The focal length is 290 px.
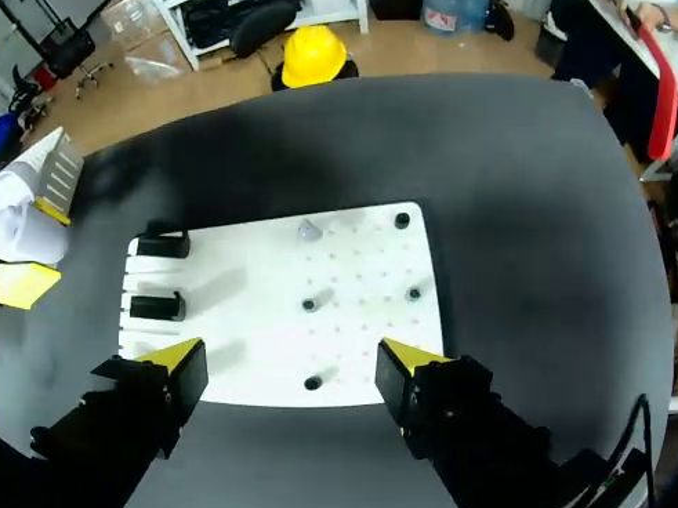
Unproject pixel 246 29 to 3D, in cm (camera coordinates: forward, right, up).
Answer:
(73.6, -28.6, 75.9)

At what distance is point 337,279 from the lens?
0.235 metres

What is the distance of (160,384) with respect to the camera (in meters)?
0.064

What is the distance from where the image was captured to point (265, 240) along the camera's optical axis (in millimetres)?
250

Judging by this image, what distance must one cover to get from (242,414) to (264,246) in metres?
0.149

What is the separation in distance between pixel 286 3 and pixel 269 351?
1.161 m

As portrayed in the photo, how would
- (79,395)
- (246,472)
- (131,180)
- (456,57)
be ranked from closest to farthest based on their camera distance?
(246,472) → (79,395) → (131,180) → (456,57)

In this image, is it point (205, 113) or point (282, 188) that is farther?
point (205, 113)

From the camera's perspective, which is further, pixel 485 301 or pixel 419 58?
pixel 419 58

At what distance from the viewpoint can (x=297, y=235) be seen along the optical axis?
0.249m

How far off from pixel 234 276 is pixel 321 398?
126mm

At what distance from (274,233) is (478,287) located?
18.4 centimetres

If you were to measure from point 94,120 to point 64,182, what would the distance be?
2145 mm

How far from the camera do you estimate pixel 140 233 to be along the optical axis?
10.83 inches

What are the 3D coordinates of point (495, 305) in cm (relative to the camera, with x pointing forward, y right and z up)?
(22.3, 13.5, -4.5)

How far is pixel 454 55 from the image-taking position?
1.340 metres

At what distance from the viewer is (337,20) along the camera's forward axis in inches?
54.65

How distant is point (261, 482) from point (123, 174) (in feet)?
1.321

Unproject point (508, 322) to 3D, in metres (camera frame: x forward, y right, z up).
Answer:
(0.217, 0.148, -0.059)

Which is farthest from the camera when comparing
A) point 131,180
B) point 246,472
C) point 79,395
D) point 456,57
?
point 456,57

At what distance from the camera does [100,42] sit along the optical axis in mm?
2053

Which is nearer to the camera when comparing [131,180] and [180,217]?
[180,217]

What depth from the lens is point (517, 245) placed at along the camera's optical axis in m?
0.238
